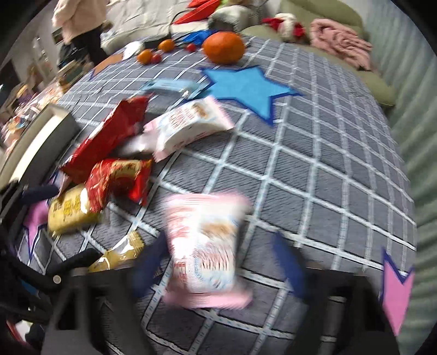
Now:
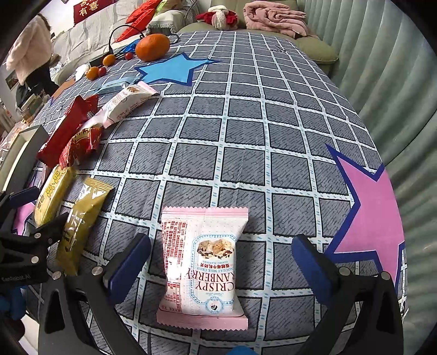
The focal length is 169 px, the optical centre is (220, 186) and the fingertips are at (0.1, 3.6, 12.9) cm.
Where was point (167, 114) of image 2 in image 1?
[243, 167]
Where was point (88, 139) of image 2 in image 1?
[132, 180]
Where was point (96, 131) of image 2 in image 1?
[145, 170]
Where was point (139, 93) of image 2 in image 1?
[209, 122]
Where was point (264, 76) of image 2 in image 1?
[349, 136]
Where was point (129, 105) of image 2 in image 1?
[193, 134]
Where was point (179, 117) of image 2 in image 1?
[258, 179]
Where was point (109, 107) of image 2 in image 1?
[165, 127]
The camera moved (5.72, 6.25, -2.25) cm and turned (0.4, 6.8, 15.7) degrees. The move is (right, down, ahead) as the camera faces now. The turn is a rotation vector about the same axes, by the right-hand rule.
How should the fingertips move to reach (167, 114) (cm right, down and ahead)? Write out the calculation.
Match in image 1: (243, 167)
Lens distortion: too large to triangulate
Depth ≈ 16.9 cm
Right of the camera ≈ -5.9 cm
Down from the camera ≈ -8.0 cm
From the fingertips = (right, down, depth) − fingertips = (-5.9, -8.0, 16.9) − (0.1, 3.6, 12.9) = (-6.0, -11.6, 4.0) cm
Would closing now pinch that exact spot? no
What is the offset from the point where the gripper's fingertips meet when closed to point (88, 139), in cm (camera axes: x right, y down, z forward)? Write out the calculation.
Match in image 1: (132, 180)
Lens distortion: too large to triangulate
Depth ≈ 12.9 cm
Right of the camera ≈ -13.7 cm
Down from the camera ≈ -4.9 cm
From the fingertips = (right, down, depth) − fingertips = (-13.7, -4.9, 12.9) − (0.1, 3.6, 12.9) = (-13.8, -8.5, 0.0) cm
Would closing now pinch that exact spot? no
